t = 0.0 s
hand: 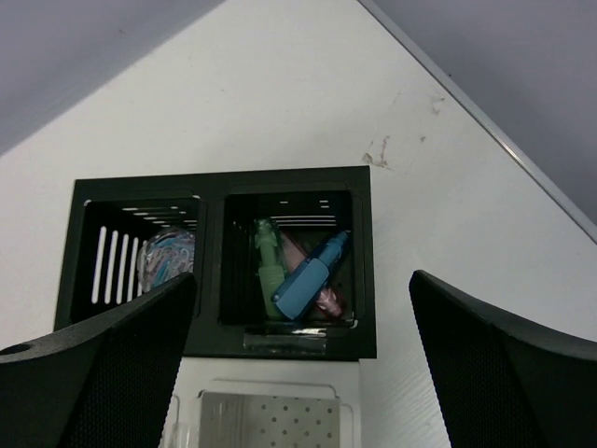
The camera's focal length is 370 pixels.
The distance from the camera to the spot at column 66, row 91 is 0.421 meters.
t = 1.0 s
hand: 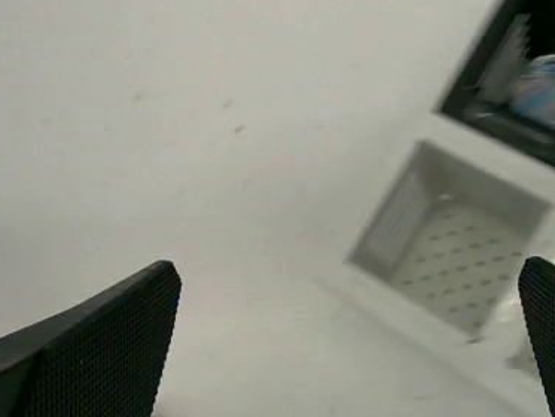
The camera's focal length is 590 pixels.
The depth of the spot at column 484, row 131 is 0.291 meters.
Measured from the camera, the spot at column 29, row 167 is 0.566 meters away.
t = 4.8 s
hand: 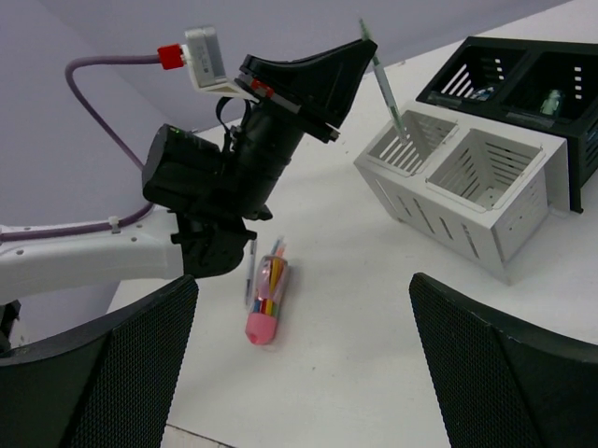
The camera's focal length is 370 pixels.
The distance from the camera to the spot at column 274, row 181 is 0.367 meters.
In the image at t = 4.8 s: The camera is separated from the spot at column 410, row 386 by 0.409 meters.
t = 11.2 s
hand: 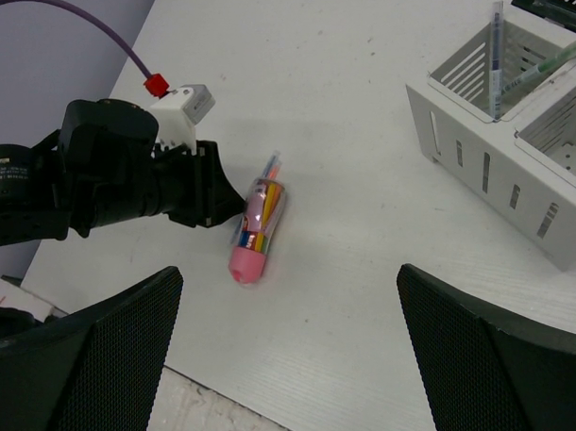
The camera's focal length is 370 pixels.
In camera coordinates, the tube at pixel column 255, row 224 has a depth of 0.459 meters.
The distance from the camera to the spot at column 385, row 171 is 0.449 meters.
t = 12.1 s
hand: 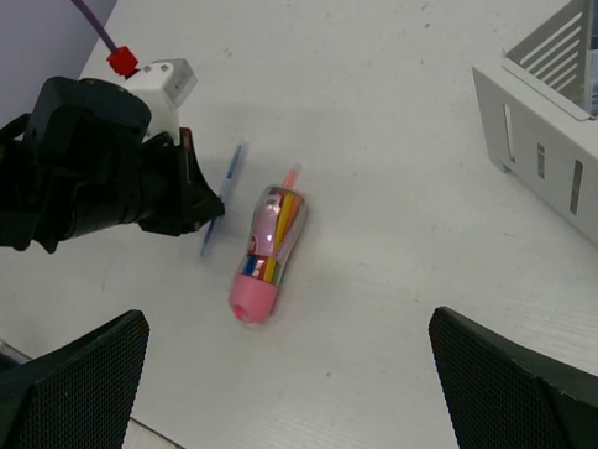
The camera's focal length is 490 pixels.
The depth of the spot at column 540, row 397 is 0.083 meters.
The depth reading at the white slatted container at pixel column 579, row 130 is 0.281 meters.
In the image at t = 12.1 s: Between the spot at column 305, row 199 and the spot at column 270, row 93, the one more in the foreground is the spot at column 305, row 199.
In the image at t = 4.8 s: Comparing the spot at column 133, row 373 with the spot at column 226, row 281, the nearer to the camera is the spot at column 133, row 373.
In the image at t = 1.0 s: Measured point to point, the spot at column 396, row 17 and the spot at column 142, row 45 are 0.239 meters apart.
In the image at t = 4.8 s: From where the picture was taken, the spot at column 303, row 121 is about 0.330 meters away.
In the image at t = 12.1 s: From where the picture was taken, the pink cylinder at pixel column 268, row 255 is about 0.457 meters away.
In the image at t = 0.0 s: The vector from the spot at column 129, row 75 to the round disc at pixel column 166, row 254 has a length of 0.252 meters.
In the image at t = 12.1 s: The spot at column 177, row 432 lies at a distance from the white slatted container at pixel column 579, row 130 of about 0.426 meters.
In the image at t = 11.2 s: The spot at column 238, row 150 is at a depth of 0.569 meters.
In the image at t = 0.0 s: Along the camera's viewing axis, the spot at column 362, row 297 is 0.196 meters out.
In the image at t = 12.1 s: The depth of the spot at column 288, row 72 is 0.590 meters.
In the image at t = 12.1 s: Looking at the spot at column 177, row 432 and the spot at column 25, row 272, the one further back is the spot at column 25, row 272.
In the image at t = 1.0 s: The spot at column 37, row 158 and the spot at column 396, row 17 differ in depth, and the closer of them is the spot at column 396, row 17.
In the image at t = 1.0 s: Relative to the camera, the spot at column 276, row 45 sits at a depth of 0.499 meters.
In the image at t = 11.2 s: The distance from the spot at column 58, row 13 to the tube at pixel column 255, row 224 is 0.638 meters.
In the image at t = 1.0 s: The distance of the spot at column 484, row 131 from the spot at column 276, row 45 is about 0.255 meters.
